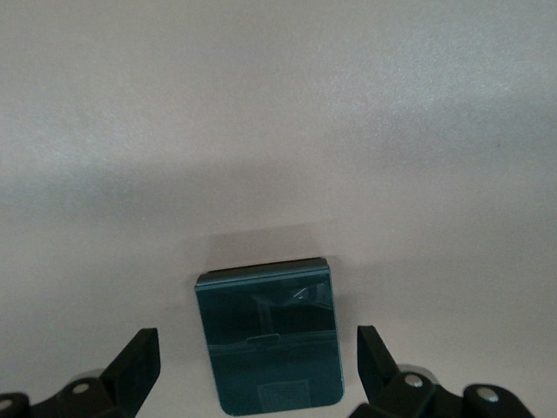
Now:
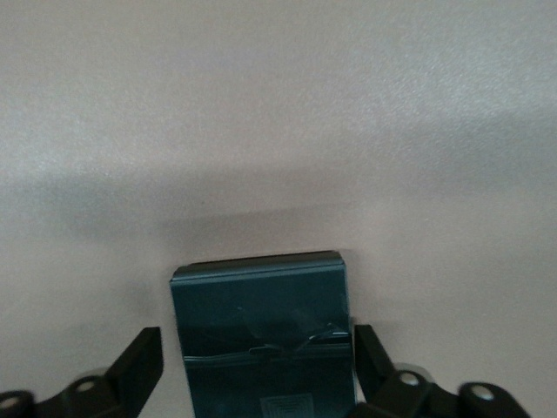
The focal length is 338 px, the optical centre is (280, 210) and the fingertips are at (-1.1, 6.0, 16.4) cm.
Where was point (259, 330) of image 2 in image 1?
[264, 322]
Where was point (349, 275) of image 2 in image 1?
[333, 276]
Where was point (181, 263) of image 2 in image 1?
[201, 271]
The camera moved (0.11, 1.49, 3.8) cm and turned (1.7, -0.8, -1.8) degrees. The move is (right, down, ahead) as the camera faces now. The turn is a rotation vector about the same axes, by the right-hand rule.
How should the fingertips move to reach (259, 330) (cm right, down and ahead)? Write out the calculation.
Match in image 1: (264, 322)
Lens distortion: small
Corrected for the turn = (264, 322) rotated by (-1.7, 0.8, 1.8) degrees = (265, 333)
Shift in x = 265 - 259 = 6 px, too small to triangulate
Depth by eye ≈ 13.6 cm
Right of the camera = (x - centre x) × depth / focal length = (259 - 280) × 13.6 / 338 = -0.8 cm
Down from the camera = (y - centre y) × depth / focal length = (330 - 210) × 13.6 / 338 = 4.8 cm
From the fingertips = (right, down, depth) - fingertips = (-0.8, 4.8, 13.6) - (-1.1, 6.0, 16.4) = (0.3, -1.2, -2.8) cm
Between the fingers? maybe
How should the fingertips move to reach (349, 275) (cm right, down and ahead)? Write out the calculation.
Match in image 1: (333, 276)
Lens distortion: small, but there's too little parallax to triangulate reliably
Depth by eye ≈ 14.8 cm
Right of the camera = (x - centre x) × depth / focal length = (349 - 280) × 14.8 / 338 = 3.0 cm
Down from the camera = (y - centre y) × depth / focal length = (275 - 210) × 14.8 / 338 = 2.8 cm
From the fingertips = (right, down, depth) - fingertips = (3.0, 2.8, 14.8) - (-1.1, 6.0, 16.4) = (4.1, -3.2, -1.6) cm
Between the fingers? no
